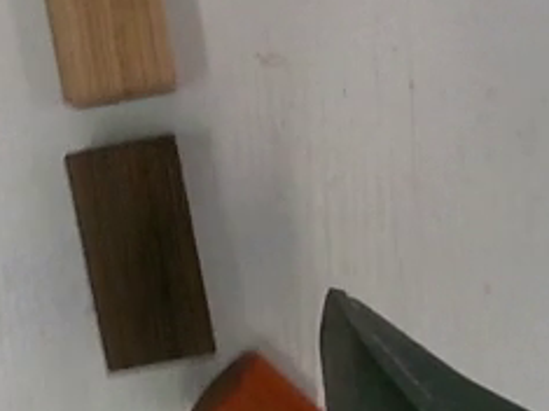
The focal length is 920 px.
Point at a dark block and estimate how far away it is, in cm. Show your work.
Position in the image: (131, 206)
Endpoints: (119, 146), (162, 361)
Size in the image = sqrt((162 - 119)**2 + (361 - 146)**2) = 219 px
True size ~ 5.8 cm
Distance from the camera = focal length * true size / size in the image = 920 * 5.8 / 219 = 24.4 cm
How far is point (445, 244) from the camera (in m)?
0.269
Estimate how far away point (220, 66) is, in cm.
26.7
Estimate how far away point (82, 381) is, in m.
0.273
